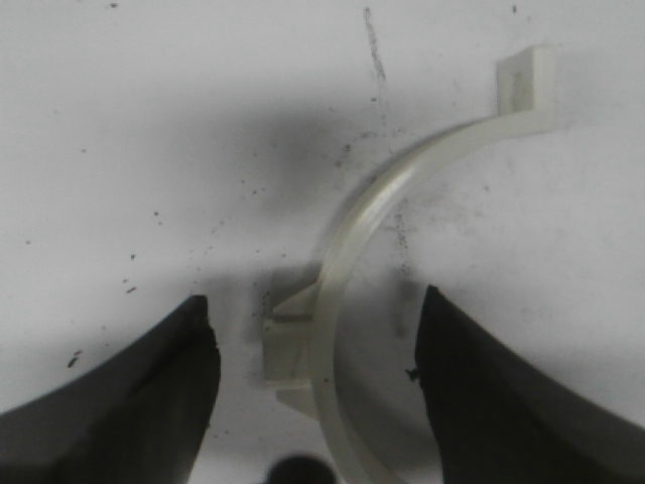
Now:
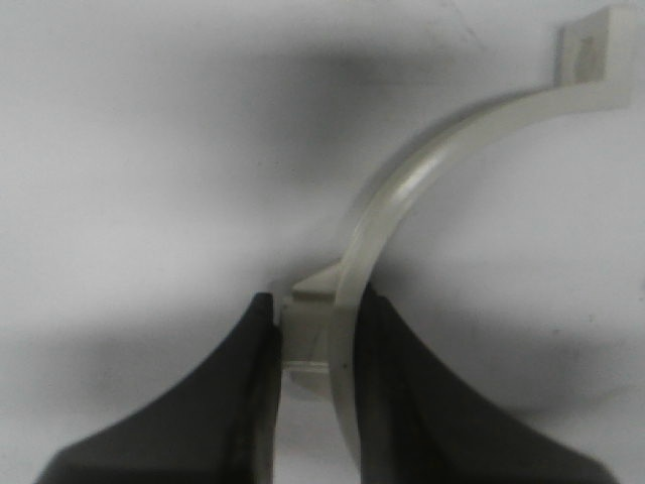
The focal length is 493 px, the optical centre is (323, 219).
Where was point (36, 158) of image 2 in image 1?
out of view
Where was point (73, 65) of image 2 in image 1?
out of view
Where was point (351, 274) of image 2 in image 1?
moved
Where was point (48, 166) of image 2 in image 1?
out of view
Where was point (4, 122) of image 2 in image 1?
out of view
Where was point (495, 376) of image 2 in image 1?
out of view
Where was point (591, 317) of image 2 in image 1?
out of view
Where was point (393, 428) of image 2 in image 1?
on the gripper
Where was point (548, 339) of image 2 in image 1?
out of view
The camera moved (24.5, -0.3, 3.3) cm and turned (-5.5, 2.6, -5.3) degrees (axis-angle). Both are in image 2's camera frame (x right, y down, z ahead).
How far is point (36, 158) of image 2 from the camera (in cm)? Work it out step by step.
In image 1: out of view, so can't triangulate
Estimated depth ≈ 11.8 cm
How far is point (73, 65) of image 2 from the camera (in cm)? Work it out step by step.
In image 1: out of view, so can't triangulate
Estimated depth ≈ 11.5 cm
